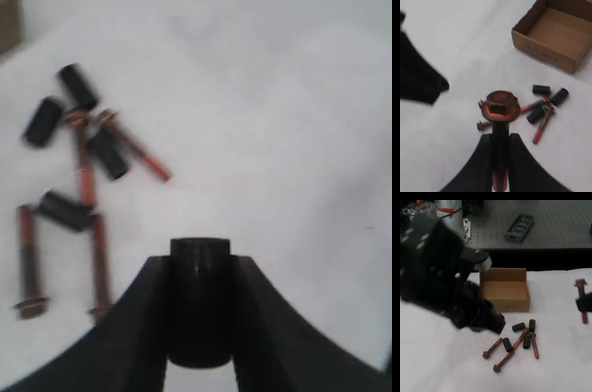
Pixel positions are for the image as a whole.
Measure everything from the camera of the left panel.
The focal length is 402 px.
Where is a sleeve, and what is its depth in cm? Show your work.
Pixel: (201, 314)
Endpoints: (198, 368), (201, 238)
Span in pixels = √((201 - 198)² + (368 - 238)²) = 130 px
Real span ≈ 3.2 cm
Distance from the camera = focal length · real span / span in pixels = 402 · 3.2 / 130 = 9.9 cm
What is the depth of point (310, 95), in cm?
38.7
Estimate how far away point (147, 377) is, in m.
0.07
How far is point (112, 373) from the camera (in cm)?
6.3
